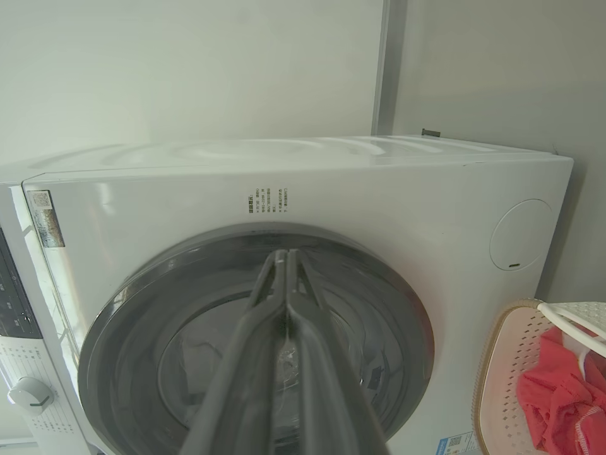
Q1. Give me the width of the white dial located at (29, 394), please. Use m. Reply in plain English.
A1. 0.055 m, roughly.

